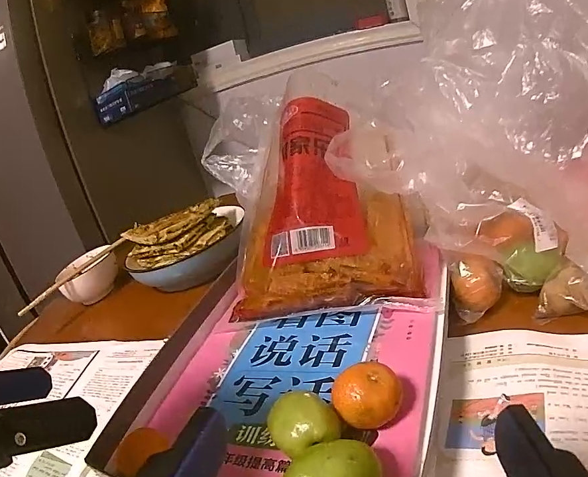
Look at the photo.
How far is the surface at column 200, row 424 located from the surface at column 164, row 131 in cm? 138.5
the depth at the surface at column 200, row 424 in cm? 10.2
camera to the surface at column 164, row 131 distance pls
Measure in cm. 134.7
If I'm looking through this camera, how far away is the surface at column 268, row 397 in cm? 27.9
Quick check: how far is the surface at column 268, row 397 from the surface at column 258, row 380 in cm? 2.2
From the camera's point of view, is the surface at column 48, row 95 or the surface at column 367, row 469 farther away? surface at column 48, row 95
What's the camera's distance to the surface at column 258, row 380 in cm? 29.9
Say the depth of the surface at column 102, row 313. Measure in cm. 54.6
